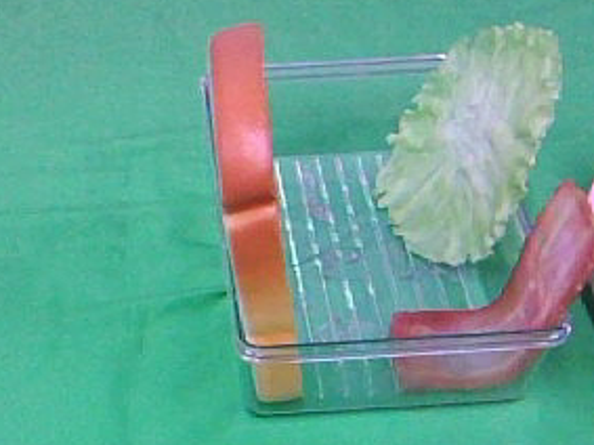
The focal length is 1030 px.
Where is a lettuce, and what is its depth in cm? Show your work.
Position in the image: (452, 181)
Edge pixels: (423, 254), (508, 26)
Apparent span = √((508 - 423)² + (254 - 26)²) = 243 px
Real span ≈ 10.8 cm
Depth = focal length × real span / apparent span = 1030 × 10.8 / 243 = 45.8 cm
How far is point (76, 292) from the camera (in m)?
0.49
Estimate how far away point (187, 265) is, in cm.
50.4
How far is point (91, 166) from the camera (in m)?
0.55
